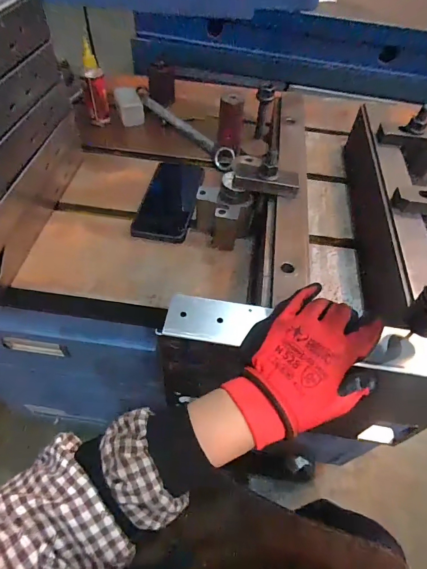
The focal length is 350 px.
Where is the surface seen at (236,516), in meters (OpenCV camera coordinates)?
(0.033, 0.336, 0.511)

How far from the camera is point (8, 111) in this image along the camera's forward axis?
394 millimetres

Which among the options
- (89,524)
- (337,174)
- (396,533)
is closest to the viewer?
(89,524)

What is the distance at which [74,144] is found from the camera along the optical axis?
0.55 meters

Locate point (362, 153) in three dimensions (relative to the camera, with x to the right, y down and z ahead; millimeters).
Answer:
(240, -212, 569)

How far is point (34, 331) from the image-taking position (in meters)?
0.53

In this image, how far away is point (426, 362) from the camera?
31.2 centimetres

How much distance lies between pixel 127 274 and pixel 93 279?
43mm

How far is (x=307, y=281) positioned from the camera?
36.9cm

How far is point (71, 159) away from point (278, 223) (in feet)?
1.16

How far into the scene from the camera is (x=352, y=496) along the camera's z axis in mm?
1024

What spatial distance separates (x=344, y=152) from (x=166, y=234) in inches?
15.05

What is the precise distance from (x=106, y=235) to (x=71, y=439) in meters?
0.29

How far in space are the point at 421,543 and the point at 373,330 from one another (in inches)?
40.34

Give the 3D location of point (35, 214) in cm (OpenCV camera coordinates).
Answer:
(-24.1, -9.5, 47.8)

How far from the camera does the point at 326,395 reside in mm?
275

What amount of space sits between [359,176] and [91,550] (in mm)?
567

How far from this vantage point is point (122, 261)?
47.7 cm

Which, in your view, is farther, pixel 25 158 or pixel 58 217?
pixel 58 217

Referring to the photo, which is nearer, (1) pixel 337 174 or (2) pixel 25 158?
(2) pixel 25 158

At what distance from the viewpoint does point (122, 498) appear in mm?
244

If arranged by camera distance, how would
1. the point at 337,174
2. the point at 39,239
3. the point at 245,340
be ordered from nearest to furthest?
the point at 245,340 → the point at 39,239 → the point at 337,174

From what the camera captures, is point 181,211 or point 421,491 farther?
point 421,491
